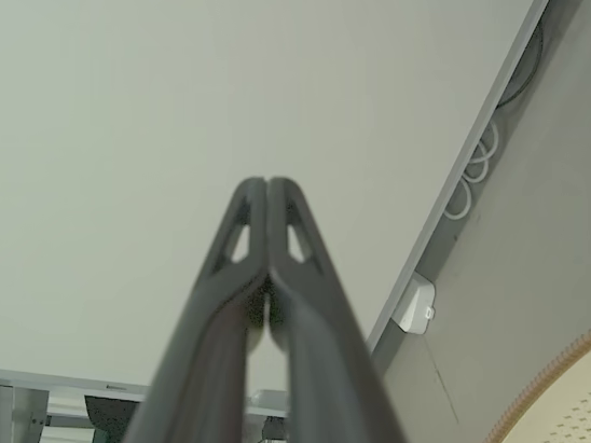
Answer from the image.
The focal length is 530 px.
**Question:** When you look at this picture and think about how far things are from the camera, which would you say is nearer, the spot at 406,354 or the spot at 342,190?
**Answer:** the spot at 342,190

**Question:** Answer this for the image: the spot at 235,74 closer to the camera than the spot at 512,248?
**Answer:** yes

**Question:** Depth reading at the spot at 55,227 in mm? Roughly is fine. Say it as you would aloud.
**Answer:** seven hundred thirty-five millimetres

**Question:** I need to know: is the spot at 583,192 over 500 millimetres from the camera?
**Answer:** yes

**Question:** What is the distance between the camera and the spot at 26,125 in mm? Roughly is fine. Say it as you would aloud.
**Answer:** six hundred forty-five millimetres

